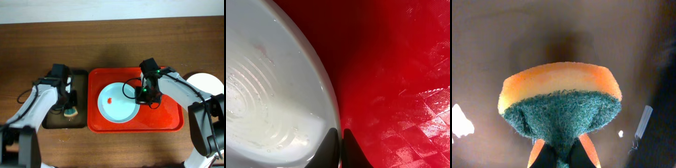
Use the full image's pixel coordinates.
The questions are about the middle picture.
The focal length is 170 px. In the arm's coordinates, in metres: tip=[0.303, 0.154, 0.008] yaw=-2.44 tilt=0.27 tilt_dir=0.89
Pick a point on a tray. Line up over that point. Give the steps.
Tray: at (422, 61)
Where the gripper would land: (345, 120)
Offset right in the picture: about 0.036 m
Offset up in the picture: about 0.046 m
Picture right, in the arm's axes = (cos(yaw), sin(yaw)) = (cos(-2.44), sin(-2.44)) = (-0.764, -0.645)
Picture up, in the arm's axes = (-sin(yaw), cos(yaw)) = (0.645, -0.764)
Move = offset right * picture right + offset up * picture up = 0.036 * (-0.764, -0.645) + 0.046 * (0.645, -0.764) = (0.002, -0.058) m
Target = tip + move = (0.303, 0.154) + (0.002, -0.058) = (0.305, 0.096) m
Length of the move = sqrt(0.002^2 + (-0.058)^2) = 0.058 m
Lined up before the move (within 0.02 m)? 0.058 >= 0.02, so no
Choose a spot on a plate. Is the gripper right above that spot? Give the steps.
Plate: at (245, 87)
Where the gripper would land: (345, 120)
Offset right in the picture: about -0.067 m
Offset up in the picture: about 0.018 m
Picture right, in the arm's axes = (cos(yaw), sin(yaw)) = (cos(-2.44), sin(-2.44)) = (-0.764, -0.645)
Picture up, in the arm's axes = (-sin(yaw), cos(yaw)) = (0.645, -0.764)
Move = offset right * picture right + offset up * picture up = -0.067 * (-0.764, -0.645) + 0.018 * (0.645, -0.764) = (0.063, 0.029) m
Target = tip + move = (0.303, 0.154) + (0.063, 0.029) = (0.366, 0.183) m
Length of the move = sqrt(0.063^2 + 0.029^2) = 0.069 m
Lined up (within 0.02 m)? 0.069 >= 0.02, so no
